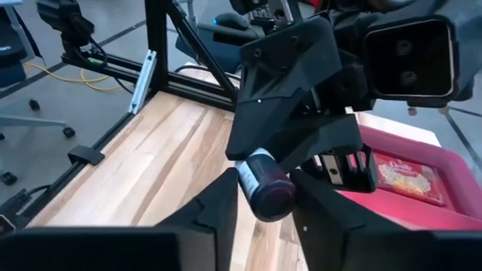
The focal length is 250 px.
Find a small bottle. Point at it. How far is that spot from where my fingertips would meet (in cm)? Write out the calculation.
Where the fingertips would meet: pixel (265, 179), depth ~ 10.9 cm
Small bottle: pixel (268, 187), depth ~ 8.9 cm
Ahead = object depth - fingertip depth = 8.9 - 10.9 = -2.0 cm
Right of the fingertips ~ -0.1 cm
Down from the fingertips ~ 0.0 cm
Total distance = sqrt(ahead**2 + right**2 + down**2) = sqrt((-2.0)**2 + (-0.1)**2 + 0.0**2) = 2.0 cm
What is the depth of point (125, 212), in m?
0.39
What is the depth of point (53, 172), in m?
1.35
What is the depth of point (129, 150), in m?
0.48
